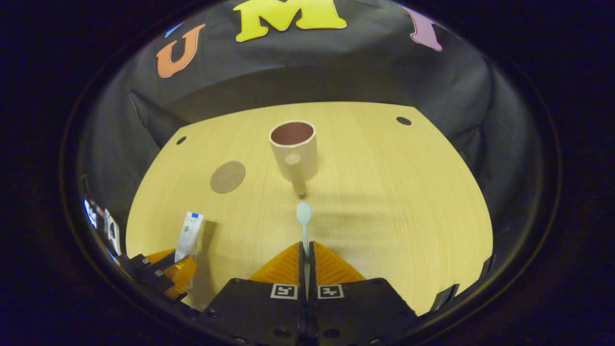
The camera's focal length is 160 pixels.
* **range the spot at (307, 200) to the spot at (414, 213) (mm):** 199
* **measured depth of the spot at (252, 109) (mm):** 526
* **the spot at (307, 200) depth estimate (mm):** 276
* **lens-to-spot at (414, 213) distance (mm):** 234
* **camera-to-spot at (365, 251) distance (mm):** 211
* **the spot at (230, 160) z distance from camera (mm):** 364
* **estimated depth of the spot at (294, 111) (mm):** 472
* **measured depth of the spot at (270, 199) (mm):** 285
